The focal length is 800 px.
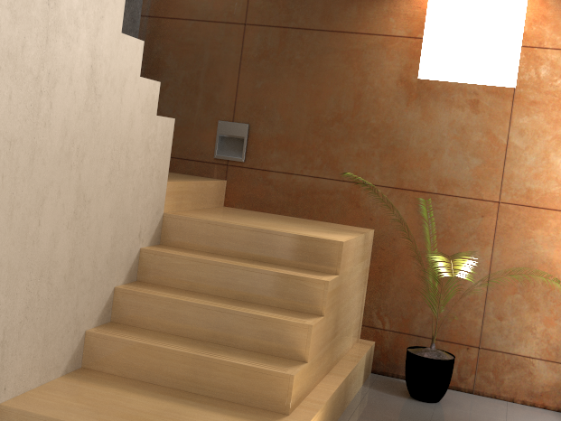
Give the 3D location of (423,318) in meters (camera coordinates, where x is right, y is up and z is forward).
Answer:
(0.91, -0.68, 5.17)

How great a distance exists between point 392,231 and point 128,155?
6.37 feet

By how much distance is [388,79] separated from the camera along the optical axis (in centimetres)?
517

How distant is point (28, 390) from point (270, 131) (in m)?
2.55

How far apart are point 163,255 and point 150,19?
6.85 feet

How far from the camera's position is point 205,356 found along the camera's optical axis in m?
3.71

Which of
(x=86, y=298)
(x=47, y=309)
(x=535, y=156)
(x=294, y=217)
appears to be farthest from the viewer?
(x=294, y=217)

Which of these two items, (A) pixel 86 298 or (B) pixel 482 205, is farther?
(B) pixel 482 205

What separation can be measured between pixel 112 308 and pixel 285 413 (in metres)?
1.08

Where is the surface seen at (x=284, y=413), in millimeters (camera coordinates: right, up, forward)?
(15, -900, 3615)

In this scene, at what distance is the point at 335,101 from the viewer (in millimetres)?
5267

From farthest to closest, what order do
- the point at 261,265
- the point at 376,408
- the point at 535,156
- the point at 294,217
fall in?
the point at 294,217, the point at 535,156, the point at 376,408, the point at 261,265

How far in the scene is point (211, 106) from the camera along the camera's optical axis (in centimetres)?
550

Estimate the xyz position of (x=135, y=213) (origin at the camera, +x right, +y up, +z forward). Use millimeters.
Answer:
(-765, -16, 4197)

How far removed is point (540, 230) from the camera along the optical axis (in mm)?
4953

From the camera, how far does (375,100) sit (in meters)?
5.19

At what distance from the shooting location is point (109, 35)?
3.66 meters

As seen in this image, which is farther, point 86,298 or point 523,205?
point 523,205

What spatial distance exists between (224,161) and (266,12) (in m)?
1.05

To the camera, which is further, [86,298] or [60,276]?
[86,298]

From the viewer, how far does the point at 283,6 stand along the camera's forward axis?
5334 millimetres

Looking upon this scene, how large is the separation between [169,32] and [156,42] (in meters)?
0.12

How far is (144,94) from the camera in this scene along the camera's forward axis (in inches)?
161
